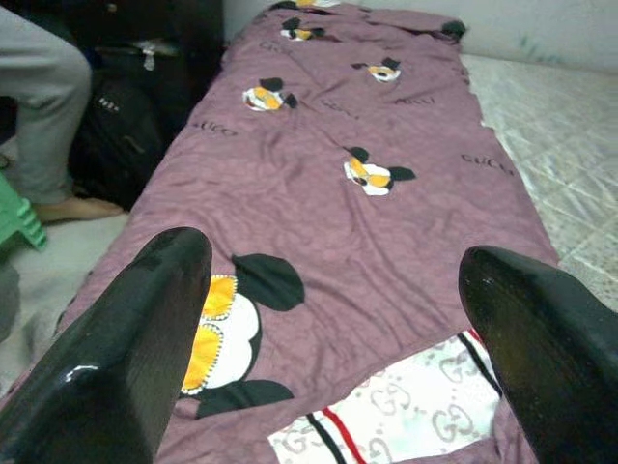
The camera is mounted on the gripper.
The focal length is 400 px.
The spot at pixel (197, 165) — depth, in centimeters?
63.3 cm.
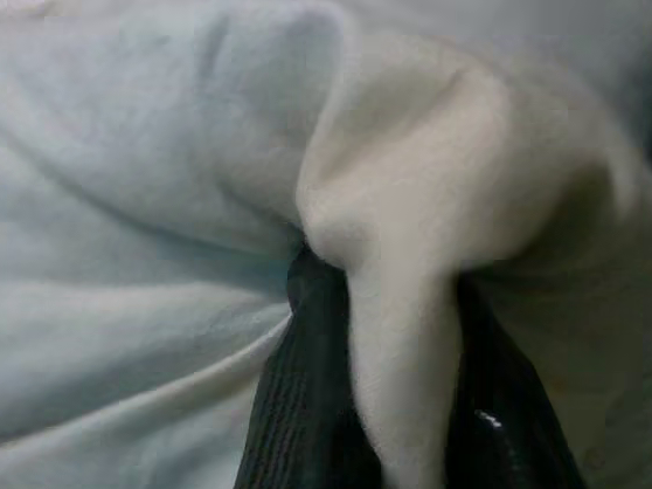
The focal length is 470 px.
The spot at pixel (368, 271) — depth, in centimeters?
6.6 cm.
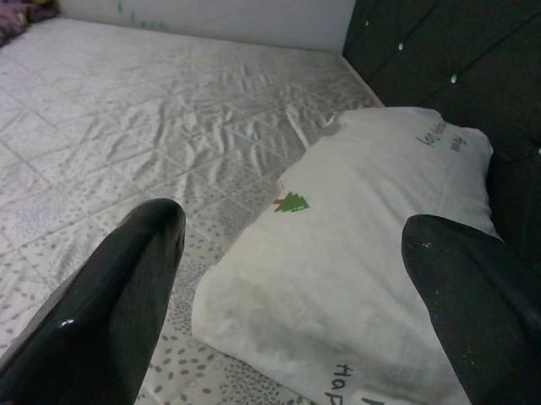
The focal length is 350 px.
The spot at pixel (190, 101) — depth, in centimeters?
86.4 cm.
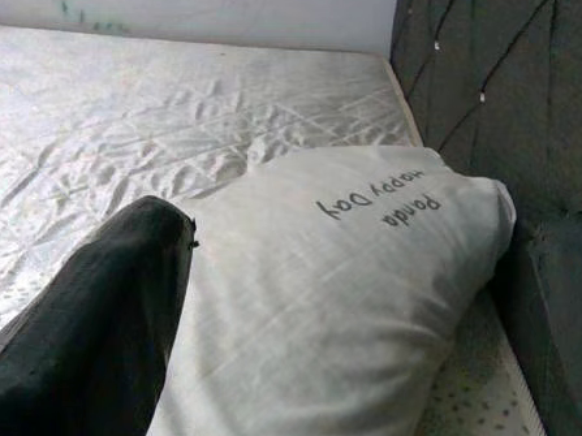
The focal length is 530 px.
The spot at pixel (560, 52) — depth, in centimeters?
49.8 cm.
